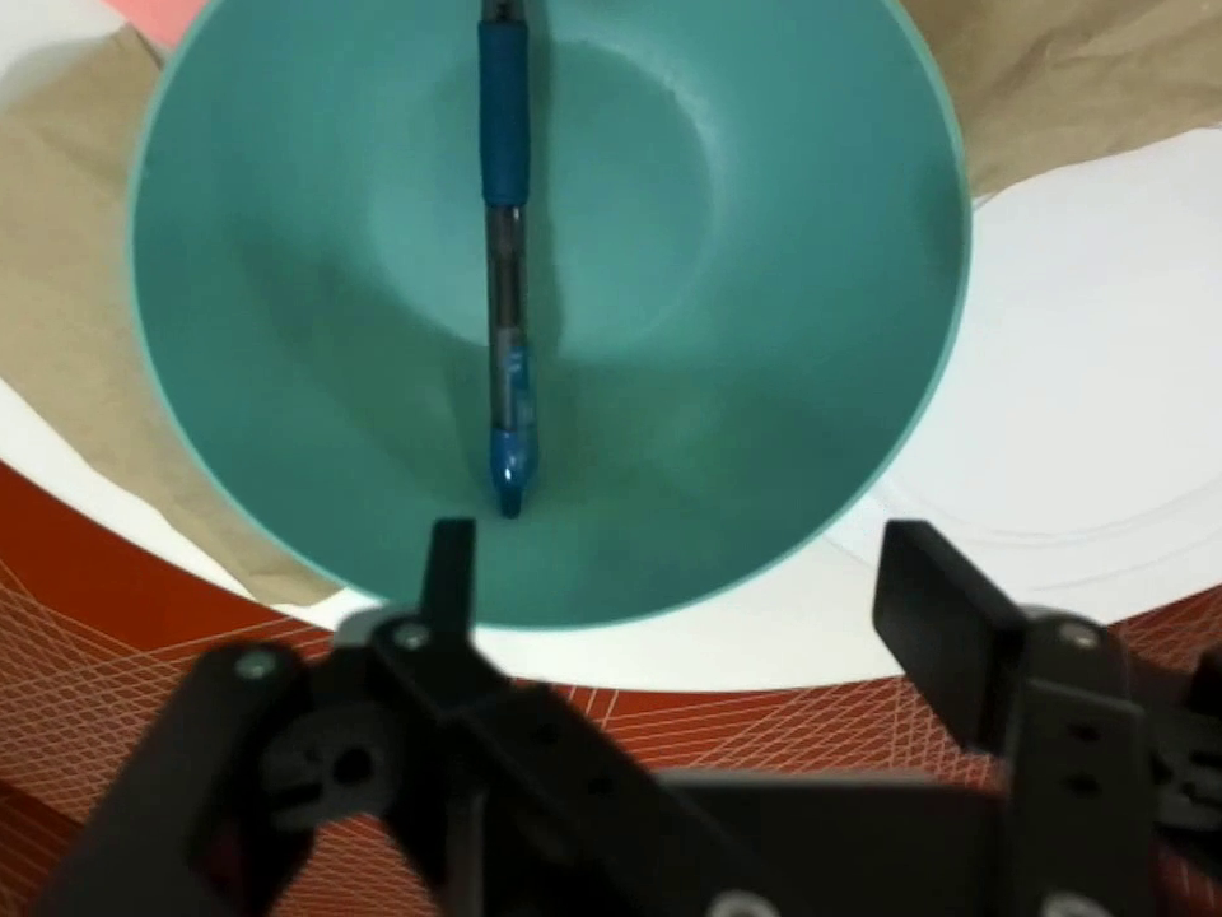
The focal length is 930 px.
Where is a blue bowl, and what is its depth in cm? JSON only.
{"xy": [253, 317], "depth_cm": 22.3}
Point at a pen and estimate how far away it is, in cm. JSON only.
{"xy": [504, 129], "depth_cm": 21.5}
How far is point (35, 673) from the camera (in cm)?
68.9
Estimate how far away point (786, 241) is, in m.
0.229
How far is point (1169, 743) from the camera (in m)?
0.113
